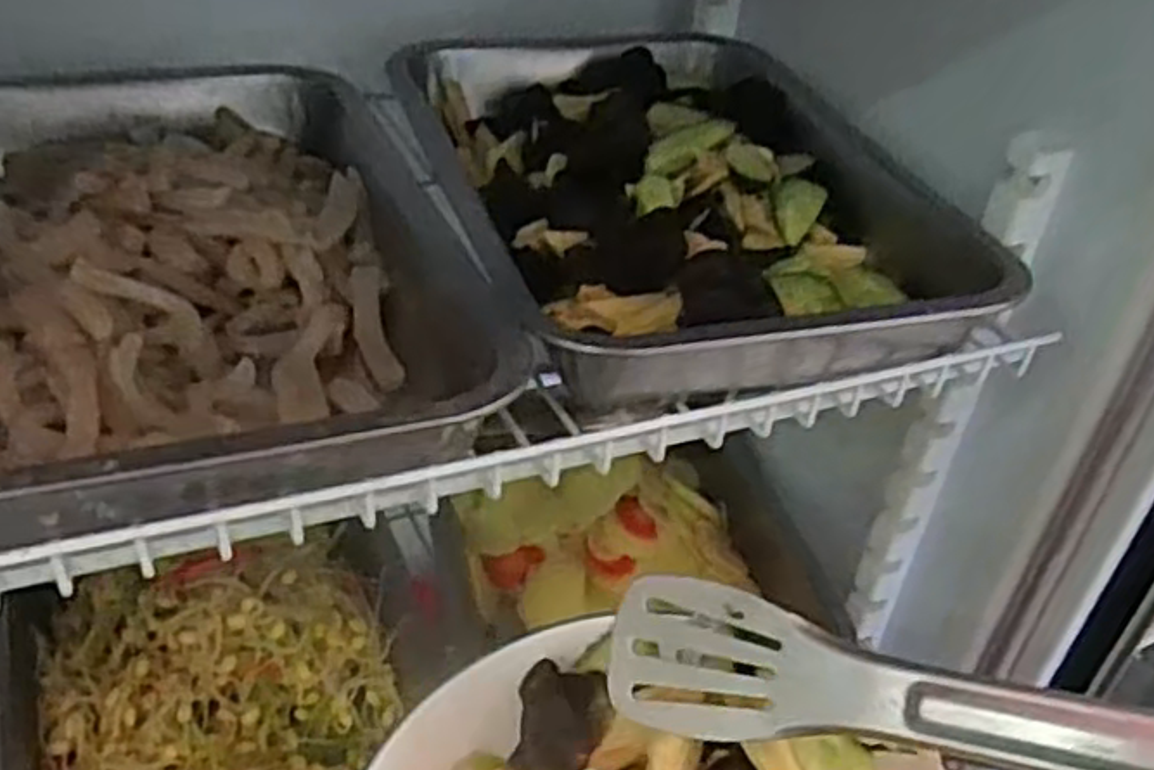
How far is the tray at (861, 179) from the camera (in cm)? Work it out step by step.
Edges: (389, 62), (1030, 288)
Actual size ≈ 32.4 cm
Size in the image = √((1030 − 389)² + (288 − 62)²) = 680 px
Focal length ≈ 1080 px
Distance = focal length × actual size / size in the image = 1080 × 32.4 / 680 = 51.5 cm
